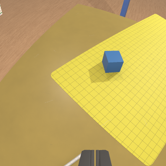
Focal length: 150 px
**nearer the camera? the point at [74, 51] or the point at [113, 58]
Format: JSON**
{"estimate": "point at [113, 58]"}

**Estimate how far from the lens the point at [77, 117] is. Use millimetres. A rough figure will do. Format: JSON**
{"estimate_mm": 262}

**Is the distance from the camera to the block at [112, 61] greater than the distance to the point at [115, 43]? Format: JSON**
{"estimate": false}

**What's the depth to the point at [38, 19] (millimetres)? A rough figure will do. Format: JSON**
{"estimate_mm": 2046}

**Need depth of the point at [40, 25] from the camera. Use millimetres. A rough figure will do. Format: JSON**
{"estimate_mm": 1954}

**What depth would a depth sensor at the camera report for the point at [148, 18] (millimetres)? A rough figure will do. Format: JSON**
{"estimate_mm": 502}

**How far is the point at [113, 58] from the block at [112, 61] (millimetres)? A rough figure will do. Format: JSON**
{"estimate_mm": 11}

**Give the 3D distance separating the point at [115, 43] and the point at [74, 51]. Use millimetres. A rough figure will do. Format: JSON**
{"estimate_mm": 117}

